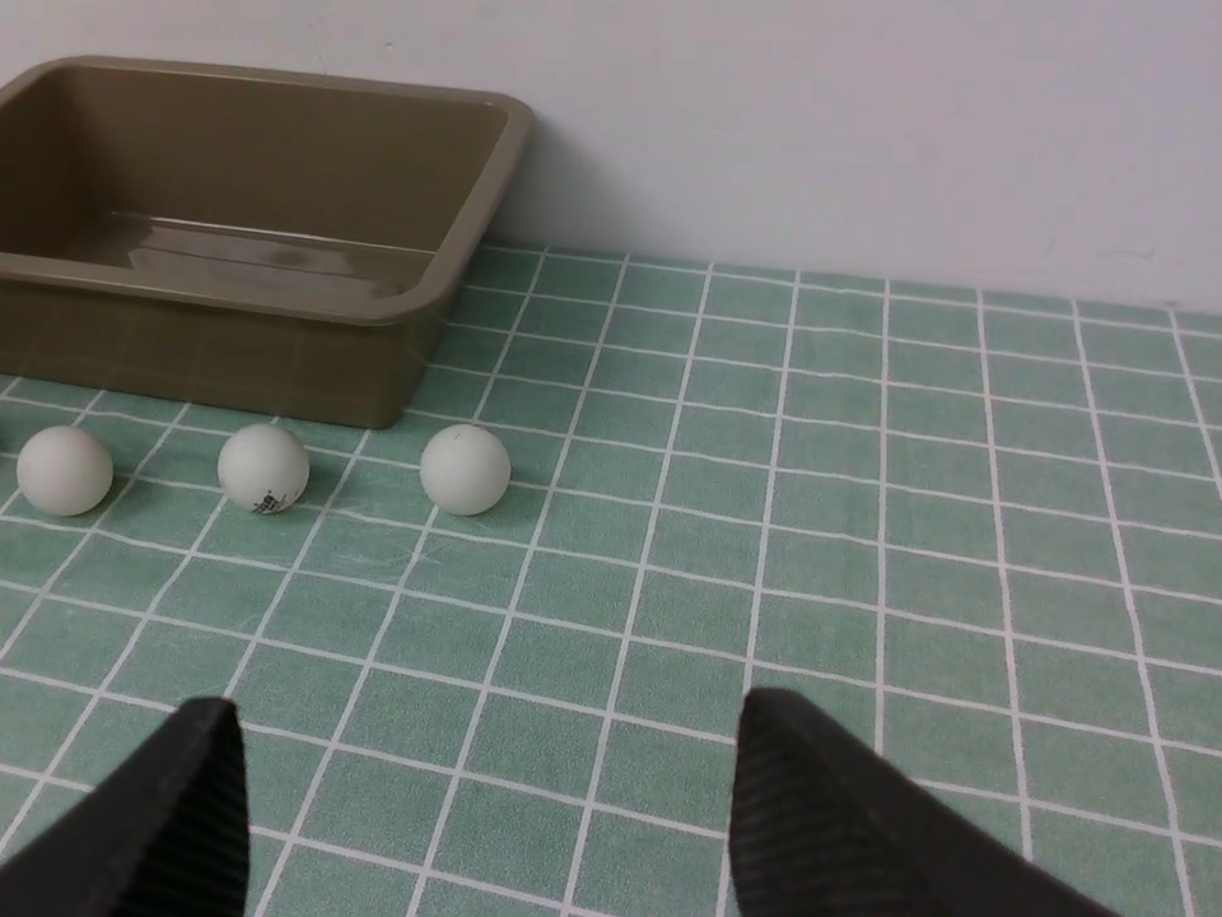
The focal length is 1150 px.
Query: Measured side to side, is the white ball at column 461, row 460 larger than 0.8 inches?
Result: Yes.
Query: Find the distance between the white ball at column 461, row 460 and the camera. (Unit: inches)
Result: 19.5
